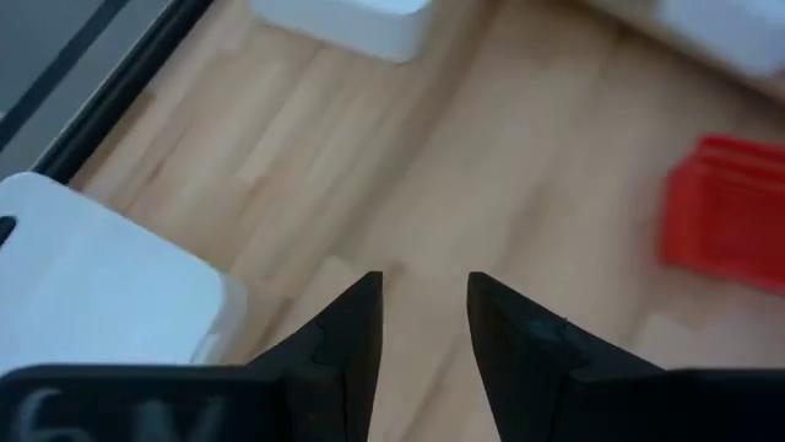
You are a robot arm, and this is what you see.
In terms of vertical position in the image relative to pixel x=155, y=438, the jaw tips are further up.
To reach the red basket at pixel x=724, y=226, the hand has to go right.
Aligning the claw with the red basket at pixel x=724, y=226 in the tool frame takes 29.5 centimeters right and 7.1 centimeters down.
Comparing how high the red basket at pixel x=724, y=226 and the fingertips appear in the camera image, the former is higher.
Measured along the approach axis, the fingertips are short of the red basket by 24.8 centimeters.
